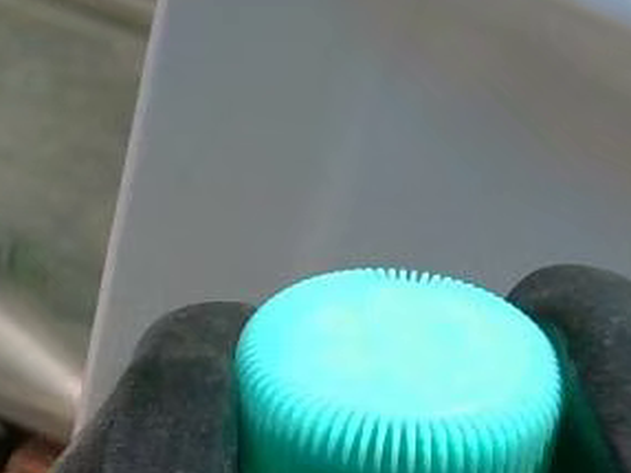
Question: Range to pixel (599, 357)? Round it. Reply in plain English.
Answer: In camera coordinates, pixel (599, 357) has a depth of 8cm.

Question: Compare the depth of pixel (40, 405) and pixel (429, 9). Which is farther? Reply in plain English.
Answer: Comparing pixel (429, 9) and pixel (40, 405), the more distant object is pixel (40, 405).

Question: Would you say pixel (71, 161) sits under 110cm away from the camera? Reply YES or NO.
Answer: YES

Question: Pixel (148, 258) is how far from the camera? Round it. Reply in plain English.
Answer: Pixel (148, 258) has a depth from the camera of 35cm.

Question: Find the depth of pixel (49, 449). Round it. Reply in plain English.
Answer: The estimated depth of pixel (49, 449) from the camera is 61cm.

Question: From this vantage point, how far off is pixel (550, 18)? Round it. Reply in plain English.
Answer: The picture puts pixel (550, 18) at a depth of 21cm.

